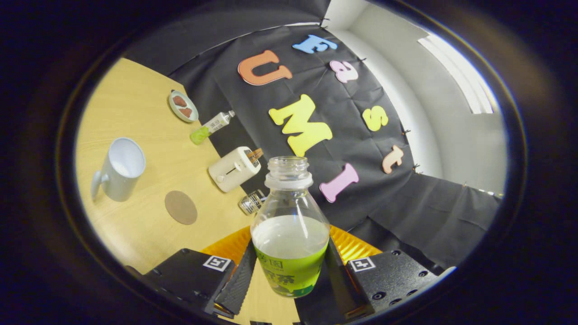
is the camera less than 20 cm away from the spot at [214, 208]
True or false? false
is the camera less than 20 cm away from the spot at [316, 258]
True or false? true
is the camera less than 170 cm away from the spot at [335, 63]
True or false? true
is the camera less than 16 cm away from the spot at [271, 250]
True or false? true
is the camera less than 70 cm away from the spot at [177, 133]
True or false? true
is the camera less than 100 cm away from the spot at [219, 107]
True or false? true
what depth is the spot at [376, 190] at about 96.4 cm
